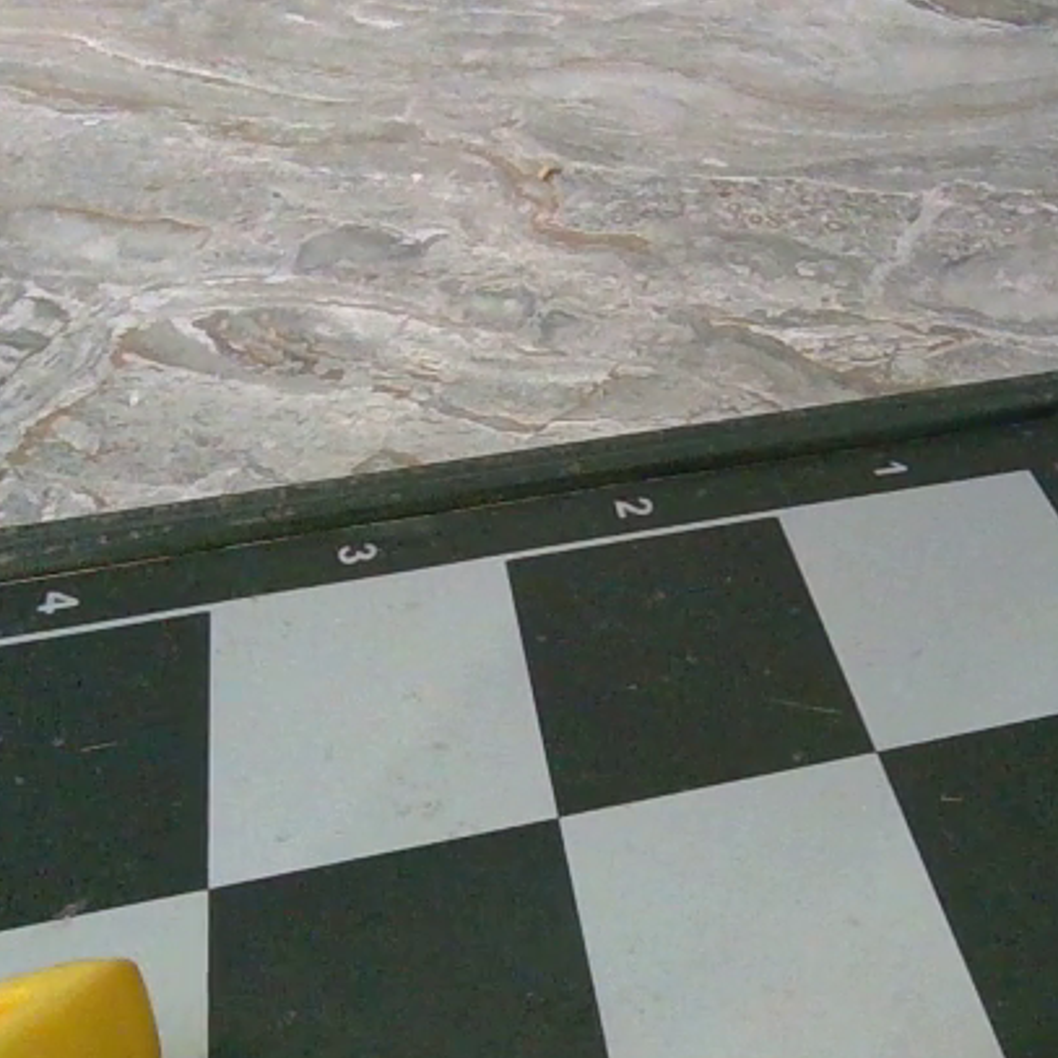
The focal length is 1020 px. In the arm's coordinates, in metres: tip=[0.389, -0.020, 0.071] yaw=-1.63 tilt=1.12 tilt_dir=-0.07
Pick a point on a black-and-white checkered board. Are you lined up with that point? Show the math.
Black-and-white checkered board: at (716, 877)
Spot straight below the gripper: (648, 1046)
Offset right in the image: about 0.008 m
Offset up in the image: about 0.019 m
Image right, in the arm's axes = (cos(yaw), sin(yaw)) = (cos(-1.63), sin(-1.63)) = (-0.059, -0.998)
Image up, in the arm's axes = (-sin(yaw), cos(yaw)) = (0.998, -0.059)
Move = offset right * image right + offset up * image up = 0.008 * (-0.059, -0.998) + 0.019 * (0.998, -0.059) = (0.018, -0.009) m
Target = tip + move = (0.389, -0.020) + (0.018, -0.009) = (0.407, -0.029) m
Length of the move = sqrt(0.018^2 + (-0.009)^2) = 0.02012 m
Lined up (within 0.02 m)? 0.02012 >= 0.02, so no
